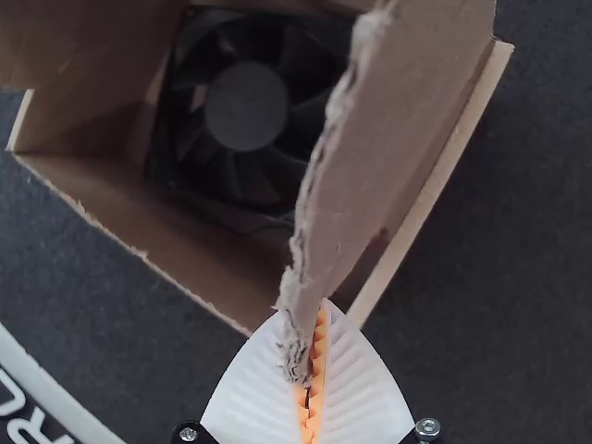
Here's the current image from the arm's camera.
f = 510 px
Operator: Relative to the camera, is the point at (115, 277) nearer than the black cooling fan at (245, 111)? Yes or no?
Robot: No.
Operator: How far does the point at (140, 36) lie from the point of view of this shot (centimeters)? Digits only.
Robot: 23.9
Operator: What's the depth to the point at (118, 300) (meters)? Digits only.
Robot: 0.291
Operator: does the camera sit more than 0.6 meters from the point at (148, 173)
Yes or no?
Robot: No.
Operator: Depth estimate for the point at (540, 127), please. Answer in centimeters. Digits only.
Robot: 22.0
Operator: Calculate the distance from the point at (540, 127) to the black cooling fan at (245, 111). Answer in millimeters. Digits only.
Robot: 143
